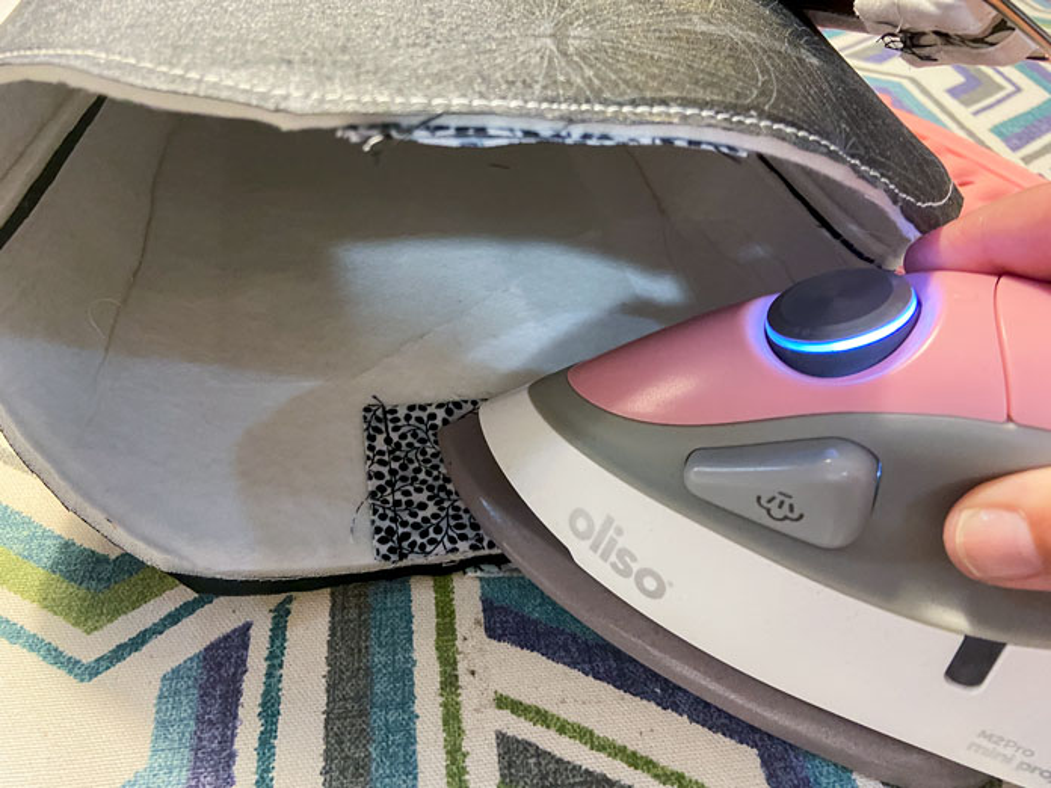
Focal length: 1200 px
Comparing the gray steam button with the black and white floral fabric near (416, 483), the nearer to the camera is the gray steam button.
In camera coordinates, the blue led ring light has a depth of 19.6 centimeters.
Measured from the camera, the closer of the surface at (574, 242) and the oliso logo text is the oliso logo text.
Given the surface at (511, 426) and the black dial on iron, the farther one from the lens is the surface at (511, 426).
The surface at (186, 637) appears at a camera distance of 24.4 centimeters.
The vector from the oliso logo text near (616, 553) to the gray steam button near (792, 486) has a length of 3.8 centimeters.
